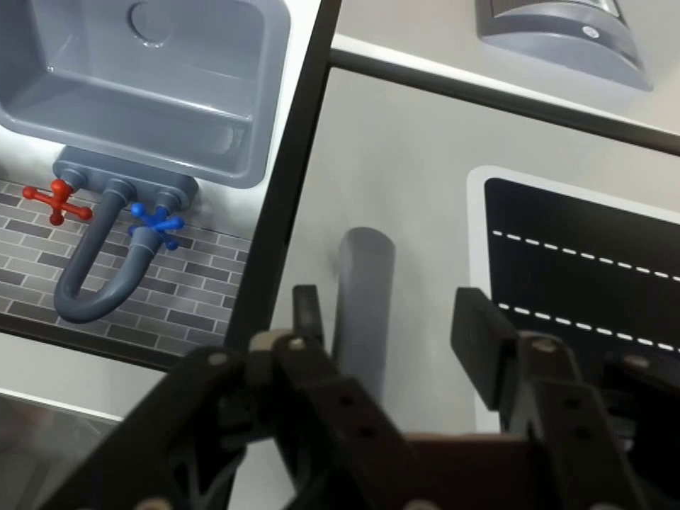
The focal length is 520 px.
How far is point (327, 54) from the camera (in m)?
0.28
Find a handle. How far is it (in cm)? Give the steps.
Position in the image: (365, 283)
Opposite edges: (336, 311), (389, 316)
Size in pixels = sqrt((389 - 336)**2 + (316 - 311)**2) = 53 px
Real size ~ 1.6 cm
Depth = focal length * real size / size in pixels = 520 * 1.6 / 53 = 15.7 cm
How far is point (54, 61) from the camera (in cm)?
49.2
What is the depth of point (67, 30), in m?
0.47
